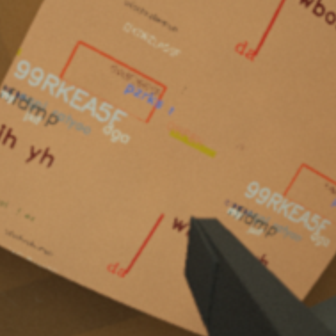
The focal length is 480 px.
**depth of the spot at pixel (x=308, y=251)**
Roughly 16.8 centimeters from the viewpoint.

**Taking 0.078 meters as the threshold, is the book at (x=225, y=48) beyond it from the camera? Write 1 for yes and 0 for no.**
1

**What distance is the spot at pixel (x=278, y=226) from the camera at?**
The camera is 16.3 centimeters from the spot at pixel (x=278, y=226).

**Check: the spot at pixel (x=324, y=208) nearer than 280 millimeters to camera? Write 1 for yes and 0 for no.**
1

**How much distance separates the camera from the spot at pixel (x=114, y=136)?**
Looks like 14.6 centimeters.

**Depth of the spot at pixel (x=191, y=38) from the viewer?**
The spot at pixel (x=191, y=38) sits about 14.0 centimeters away.

